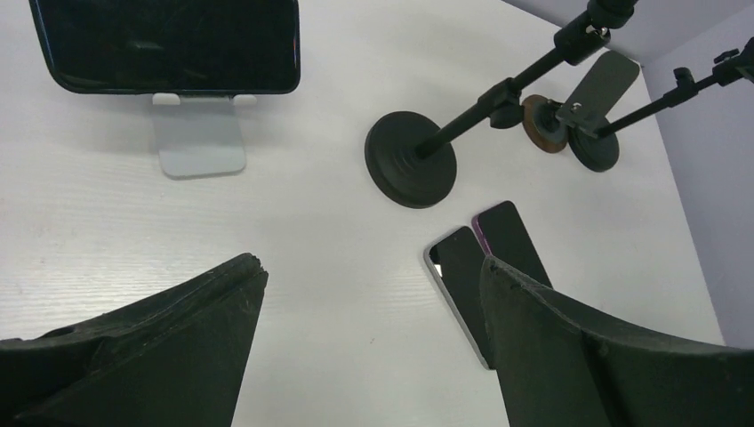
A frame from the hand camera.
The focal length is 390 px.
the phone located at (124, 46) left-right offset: 6.0 inches left
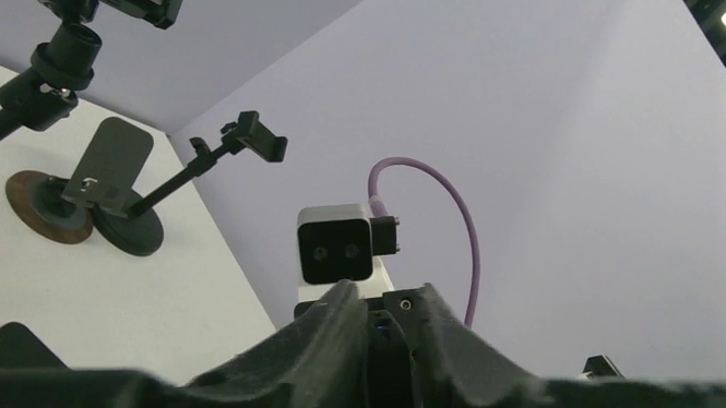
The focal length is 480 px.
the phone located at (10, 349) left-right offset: 12.4 inches left
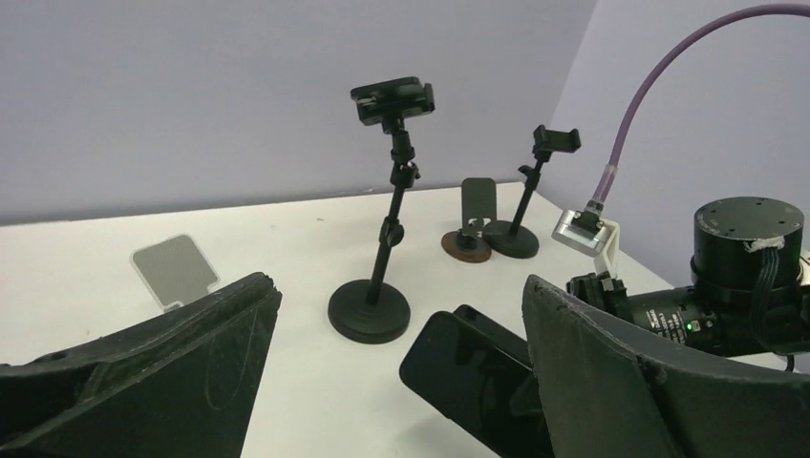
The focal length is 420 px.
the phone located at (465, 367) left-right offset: 2.0 inches right
